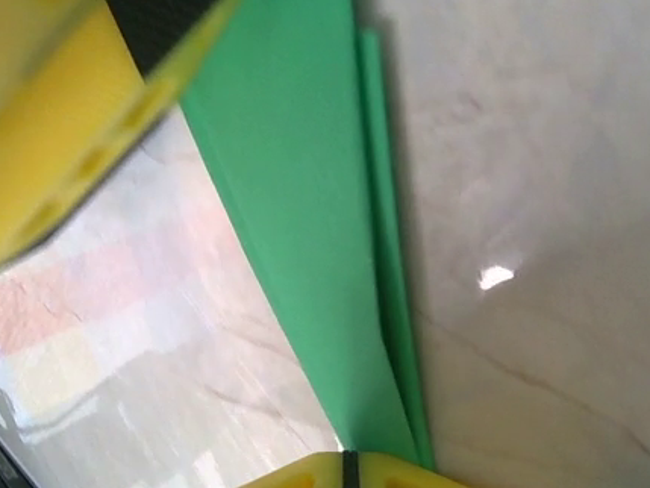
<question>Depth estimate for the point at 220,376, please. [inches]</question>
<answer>The camera is 4.8 in from the point at 220,376.</answer>
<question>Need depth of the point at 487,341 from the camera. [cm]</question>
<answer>Roughly 6.8 cm.</answer>
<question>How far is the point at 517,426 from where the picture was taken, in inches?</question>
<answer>It's about 2.7 in away.</answer>
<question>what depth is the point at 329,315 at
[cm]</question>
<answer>Approximately 8.5 cm.</answer>
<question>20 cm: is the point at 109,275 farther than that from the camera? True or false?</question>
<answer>False.</answer>
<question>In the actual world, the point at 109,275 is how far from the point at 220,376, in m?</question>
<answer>That's roughly 0.045 m.</answer>
